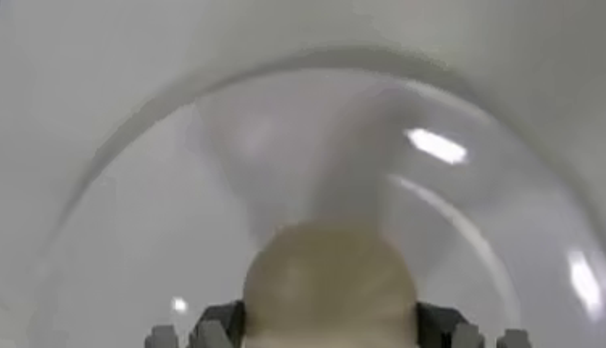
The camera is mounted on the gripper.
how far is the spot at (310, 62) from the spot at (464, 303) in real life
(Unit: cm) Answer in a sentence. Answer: My estimate is 16.4 centimeters.
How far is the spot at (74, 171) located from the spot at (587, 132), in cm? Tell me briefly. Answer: Approximately 29.9 centimeters.
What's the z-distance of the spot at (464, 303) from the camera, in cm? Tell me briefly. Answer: Depth: 29.8 centimeters.
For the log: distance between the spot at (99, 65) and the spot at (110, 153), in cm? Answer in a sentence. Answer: It's about 5.1 centimeters.
